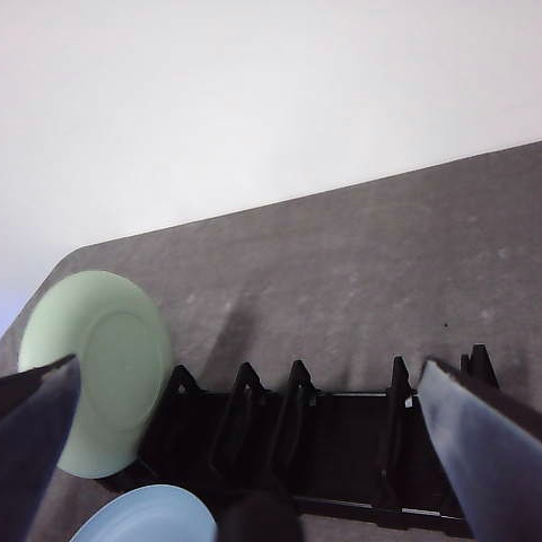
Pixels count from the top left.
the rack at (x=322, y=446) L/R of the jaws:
right
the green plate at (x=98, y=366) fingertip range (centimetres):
33.3
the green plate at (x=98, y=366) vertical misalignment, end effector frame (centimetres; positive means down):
16.2
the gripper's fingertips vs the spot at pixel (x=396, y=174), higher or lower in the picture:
lower
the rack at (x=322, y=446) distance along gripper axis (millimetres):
267
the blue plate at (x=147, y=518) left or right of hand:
left
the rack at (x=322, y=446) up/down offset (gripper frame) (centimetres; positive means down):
25.3
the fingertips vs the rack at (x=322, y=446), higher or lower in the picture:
higher
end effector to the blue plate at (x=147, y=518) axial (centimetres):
26.5
